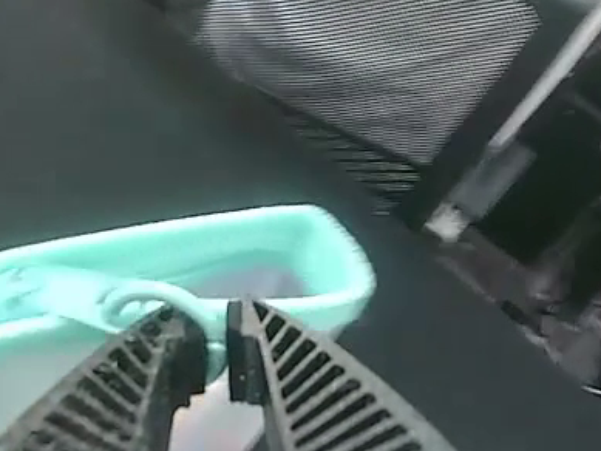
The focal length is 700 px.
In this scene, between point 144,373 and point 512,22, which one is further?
point 512,22

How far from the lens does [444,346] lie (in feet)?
1.56

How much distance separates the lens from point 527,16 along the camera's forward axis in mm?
548

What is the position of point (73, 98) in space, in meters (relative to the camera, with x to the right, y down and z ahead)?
(-0.161, -0.090, 0.490)

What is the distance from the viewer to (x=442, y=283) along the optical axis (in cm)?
52.1

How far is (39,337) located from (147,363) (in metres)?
0.03

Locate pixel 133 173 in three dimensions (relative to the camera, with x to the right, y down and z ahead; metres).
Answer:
(-0.111, -0.035, 0.463)

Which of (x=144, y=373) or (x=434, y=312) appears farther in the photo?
(x=434, y=312)

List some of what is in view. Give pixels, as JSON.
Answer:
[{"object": "mesh chair", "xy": [402, 47]}]

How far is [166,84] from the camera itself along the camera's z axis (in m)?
0.55

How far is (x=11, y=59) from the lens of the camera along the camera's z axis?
492 mm

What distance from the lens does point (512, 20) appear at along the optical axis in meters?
0.56

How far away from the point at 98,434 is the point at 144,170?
386mm

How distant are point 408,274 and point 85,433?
42.9 centimetres

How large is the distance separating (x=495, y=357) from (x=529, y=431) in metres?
0.05

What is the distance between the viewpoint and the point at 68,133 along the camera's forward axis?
46.3 cm

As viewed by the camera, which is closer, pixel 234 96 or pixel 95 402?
pixel 95 402

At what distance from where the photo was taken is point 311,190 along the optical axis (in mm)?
528
